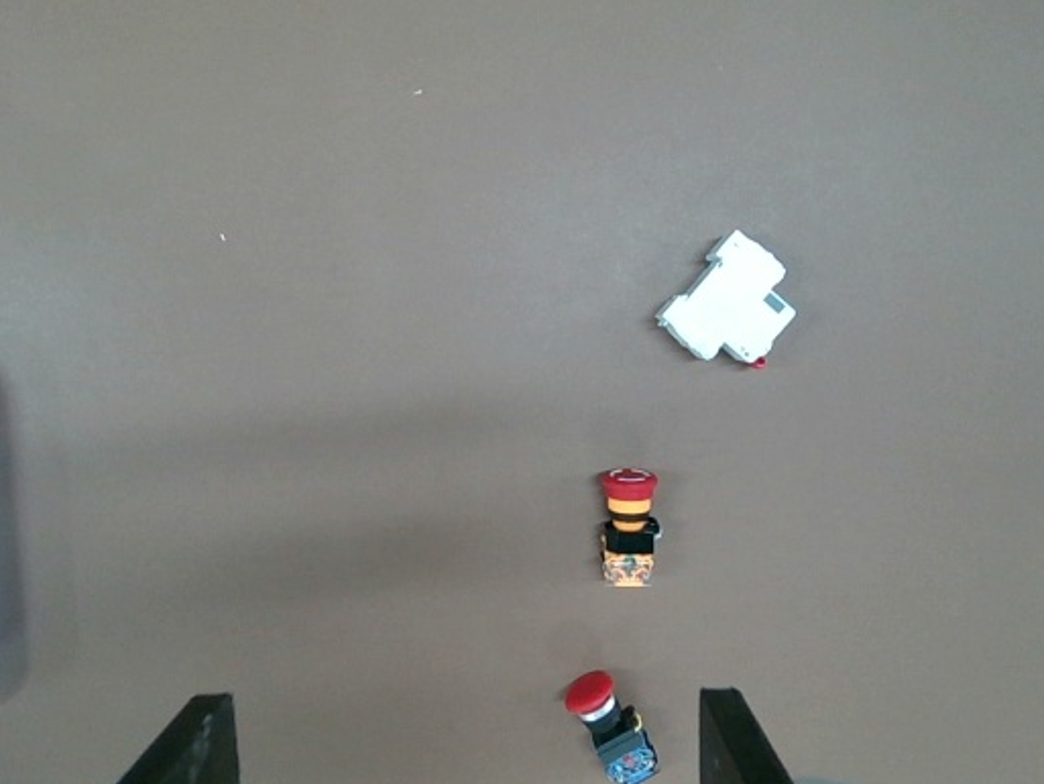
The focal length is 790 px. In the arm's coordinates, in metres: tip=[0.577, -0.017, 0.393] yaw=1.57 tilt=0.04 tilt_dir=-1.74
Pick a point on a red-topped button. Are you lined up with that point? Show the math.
Red-topped button: at (625, 485)
Going straight down, the gripper lands at: (523, 441)
Offset right in the picture: about 0.069 m
Offset up in the picture: about -0.027 m
Picture right, in the arm's axes = (cos(yaw), sin(yaw)) = (cos(1.57), sin(1.57)) = (0.001, 1.000)
Picture up, in the arm's axes = (-sin(yaw), cos(yaw)) = (-1.000, 0.001)
Move = offset right * picture right + offset up * picture up = 0.069 * (0.001, 1.000) + (-0.027) * (-1.000, 0.001) = (0.027, 0.069) m
Target = tip + move = (0.577, -0.017) + (0.027, 0.069) = (0.604, 0.052) m
Distance to move = sqrt(0.027^2 + 0.069^2) = 0.074 m
Lined up (within 0.02 m)? 0.074 >= 0.02, so no
